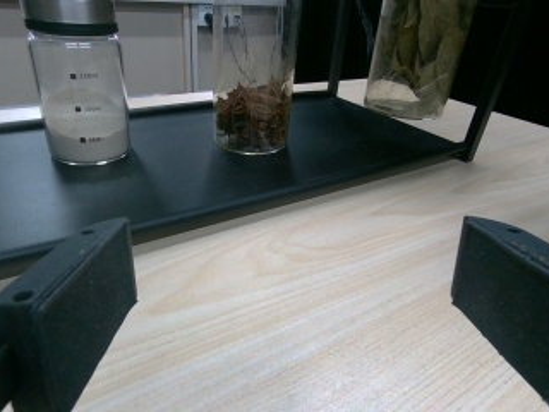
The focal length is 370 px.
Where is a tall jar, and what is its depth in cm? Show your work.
Location: (424, 24)
Edge pixels: (374, 46), (457, 62)
Size in the image = sqrt((457 - 374)**2 + (62 - 46)**2) = 85 px
True size ~ 6.2 cm
Depth = focal length * true size / size in the image = 370 * 6.2 / 85 = 27.0 cm
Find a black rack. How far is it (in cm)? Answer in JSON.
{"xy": [182, 186], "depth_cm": 25.6}
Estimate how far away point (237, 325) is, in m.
0.165
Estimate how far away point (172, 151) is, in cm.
30.1
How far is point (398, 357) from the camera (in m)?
0.156
